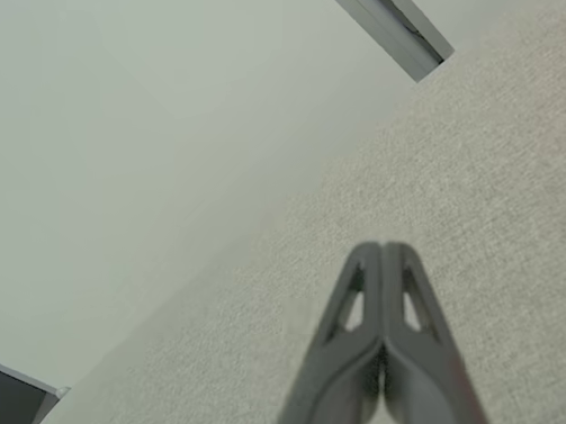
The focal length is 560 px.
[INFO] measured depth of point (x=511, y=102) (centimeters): 26.2
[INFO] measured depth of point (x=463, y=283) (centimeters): 20.8
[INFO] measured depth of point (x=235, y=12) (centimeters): 67.8
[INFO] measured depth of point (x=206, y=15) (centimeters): 68.6
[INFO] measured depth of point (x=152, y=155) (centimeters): 82.2
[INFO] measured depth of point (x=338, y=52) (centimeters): 68.5
